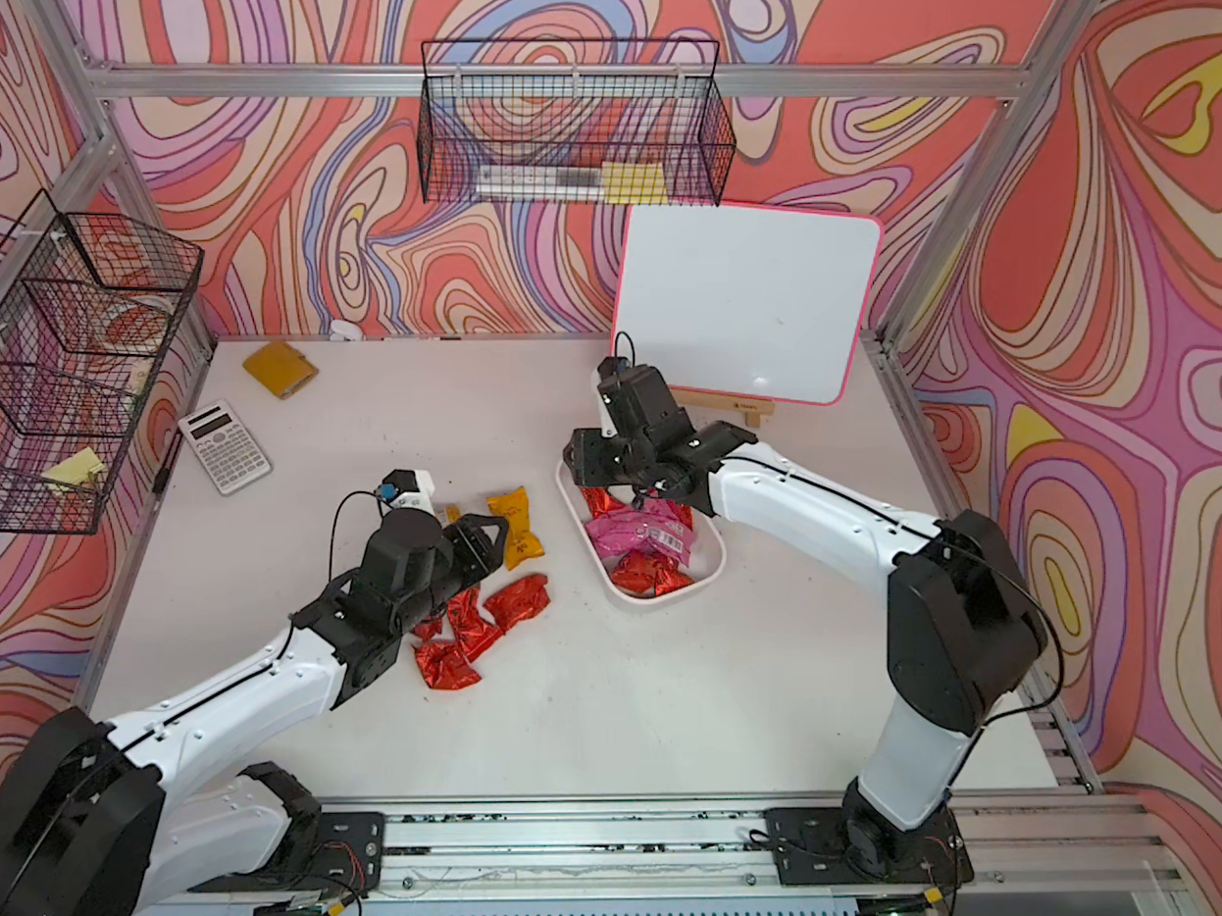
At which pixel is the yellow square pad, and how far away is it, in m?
(283, 370), 1.180 m
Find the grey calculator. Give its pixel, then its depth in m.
(222, 444), 1.068 m
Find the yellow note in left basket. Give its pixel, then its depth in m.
(81, 468), 0.726 m
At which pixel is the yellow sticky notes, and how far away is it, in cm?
(628, 182), 83.6 cm
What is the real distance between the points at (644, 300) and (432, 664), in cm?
58.6
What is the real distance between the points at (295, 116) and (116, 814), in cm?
84.3
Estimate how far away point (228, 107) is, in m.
0.956
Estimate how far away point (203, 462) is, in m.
1.048
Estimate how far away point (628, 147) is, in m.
1.018
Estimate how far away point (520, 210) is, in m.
1.091
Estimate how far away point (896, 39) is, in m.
0.907
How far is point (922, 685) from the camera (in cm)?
49.5
